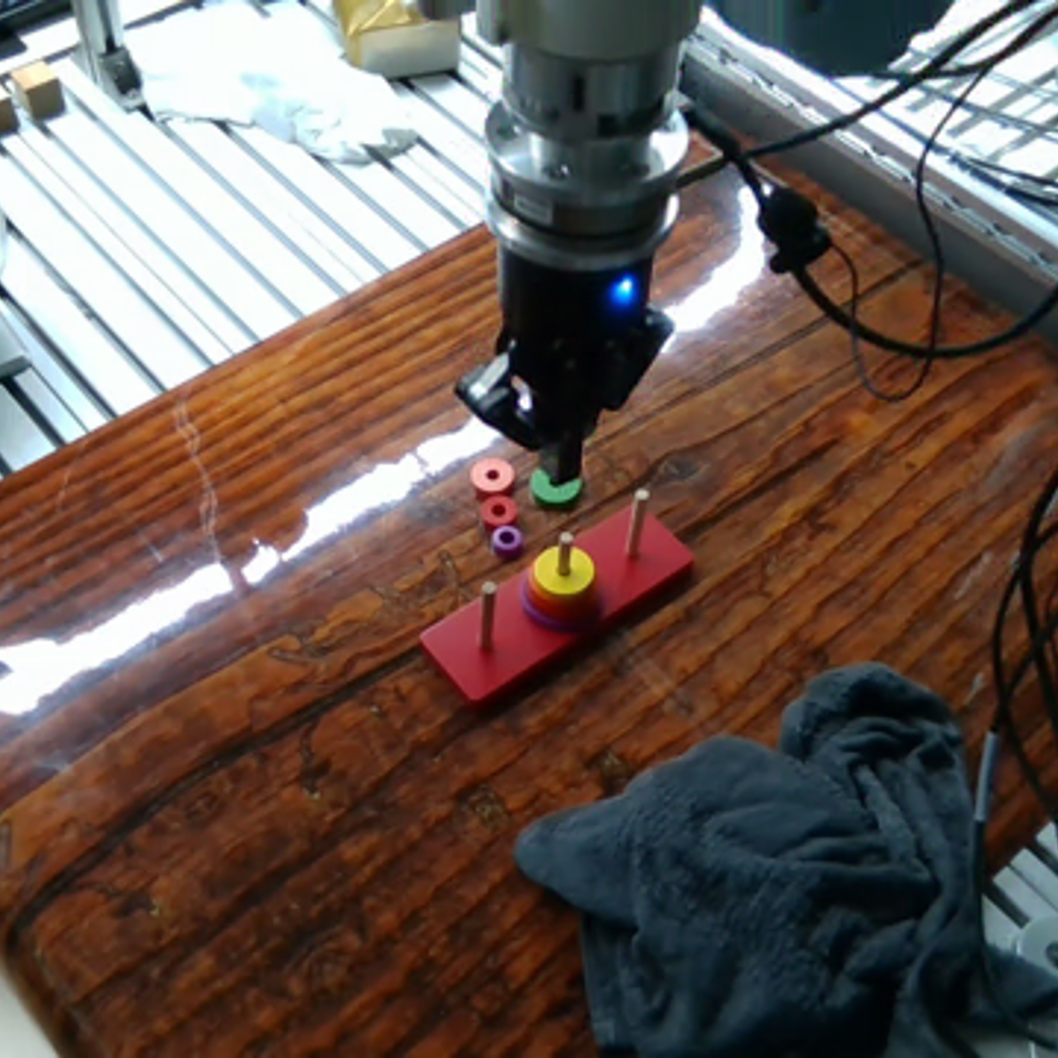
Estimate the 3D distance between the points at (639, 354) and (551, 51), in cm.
19.9
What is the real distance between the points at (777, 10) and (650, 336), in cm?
29.6
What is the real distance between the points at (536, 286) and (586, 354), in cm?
6.8
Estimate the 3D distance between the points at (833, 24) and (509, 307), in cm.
25.4
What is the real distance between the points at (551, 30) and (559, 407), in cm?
20.4
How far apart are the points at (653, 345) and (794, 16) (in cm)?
30.0
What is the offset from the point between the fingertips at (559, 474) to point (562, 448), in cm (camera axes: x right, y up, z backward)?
0.0, 1.3, 3.0
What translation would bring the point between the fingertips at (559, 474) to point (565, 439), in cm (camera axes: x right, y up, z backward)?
0.2, 1.7, 4.0
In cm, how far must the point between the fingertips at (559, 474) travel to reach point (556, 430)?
5.3
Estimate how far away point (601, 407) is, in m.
0.724
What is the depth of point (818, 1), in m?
0.408
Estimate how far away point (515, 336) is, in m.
0.651
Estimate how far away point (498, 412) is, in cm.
66.6
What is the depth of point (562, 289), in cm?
61.7
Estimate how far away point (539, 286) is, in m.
0.621
